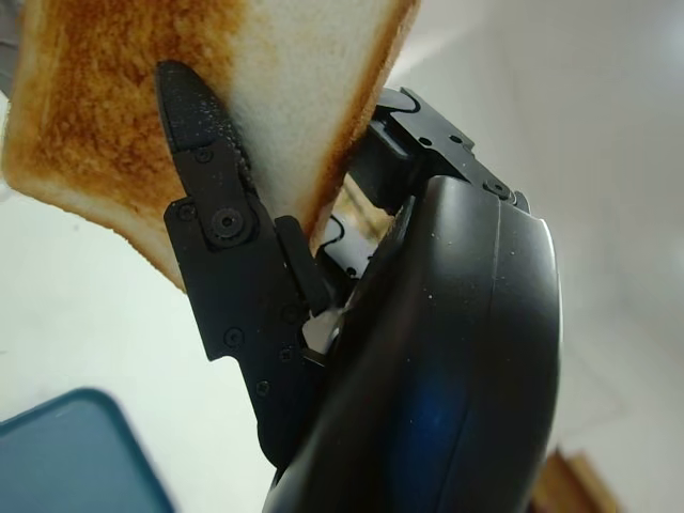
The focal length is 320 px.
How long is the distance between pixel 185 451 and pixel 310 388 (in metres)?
0.35

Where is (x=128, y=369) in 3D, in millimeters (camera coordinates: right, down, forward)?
(-208, 122, 330)

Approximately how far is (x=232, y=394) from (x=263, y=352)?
1.349 ft

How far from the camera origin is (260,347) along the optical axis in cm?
6.9

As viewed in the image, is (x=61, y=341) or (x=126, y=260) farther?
(x=126, y=260)

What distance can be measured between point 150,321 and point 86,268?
0.293 feet

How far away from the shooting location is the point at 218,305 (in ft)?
0.23

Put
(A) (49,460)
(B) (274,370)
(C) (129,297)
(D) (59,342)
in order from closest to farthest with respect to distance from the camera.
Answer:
(B) (274,370), (A) (49,460), (D) (59,342), (C) (129,297)

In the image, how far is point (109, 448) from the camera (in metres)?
0.28

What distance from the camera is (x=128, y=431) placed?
0.982 ft

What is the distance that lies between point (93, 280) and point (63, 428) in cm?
15.1

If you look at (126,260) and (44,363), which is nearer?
(44,363)

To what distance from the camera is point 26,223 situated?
320 millimetres

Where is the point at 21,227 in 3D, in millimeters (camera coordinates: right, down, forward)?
(-309, -24, 315)

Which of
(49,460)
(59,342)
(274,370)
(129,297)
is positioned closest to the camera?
(274,370)

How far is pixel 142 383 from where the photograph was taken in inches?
13.19

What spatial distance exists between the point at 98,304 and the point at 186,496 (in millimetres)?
214

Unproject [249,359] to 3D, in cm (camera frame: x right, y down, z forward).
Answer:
(-1.7, 2.3, 6.8)

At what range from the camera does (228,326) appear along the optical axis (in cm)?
6.9

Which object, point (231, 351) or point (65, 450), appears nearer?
point (231, 351)

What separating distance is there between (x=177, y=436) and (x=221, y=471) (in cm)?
6.7

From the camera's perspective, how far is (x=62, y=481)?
0.24m

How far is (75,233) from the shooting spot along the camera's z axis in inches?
14.26
